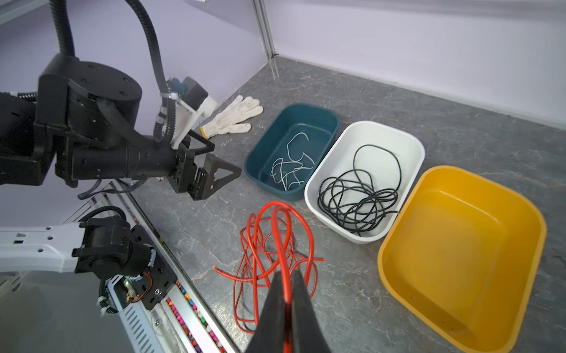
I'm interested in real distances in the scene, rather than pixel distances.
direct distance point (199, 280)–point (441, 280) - 44.6 cm
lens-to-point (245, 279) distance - 37.5 cm
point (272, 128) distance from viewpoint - 51.7 cm
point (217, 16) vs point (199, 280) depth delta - 24.5 cm
